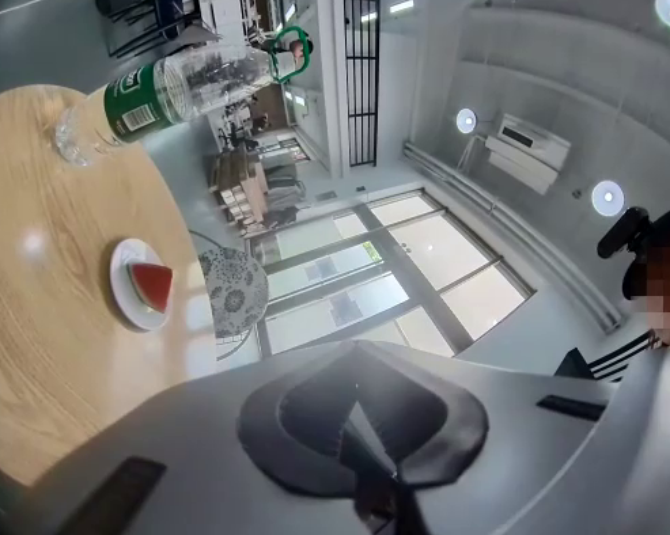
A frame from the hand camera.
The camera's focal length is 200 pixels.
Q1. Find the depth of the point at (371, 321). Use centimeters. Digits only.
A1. 279.9

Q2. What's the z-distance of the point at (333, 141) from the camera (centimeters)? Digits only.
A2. 389.8

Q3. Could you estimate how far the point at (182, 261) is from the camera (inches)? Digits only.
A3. 17.0

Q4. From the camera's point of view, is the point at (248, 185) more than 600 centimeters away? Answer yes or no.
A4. No.

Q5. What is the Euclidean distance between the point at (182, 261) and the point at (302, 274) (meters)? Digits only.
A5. 2.911

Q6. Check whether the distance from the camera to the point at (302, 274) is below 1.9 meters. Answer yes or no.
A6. No.

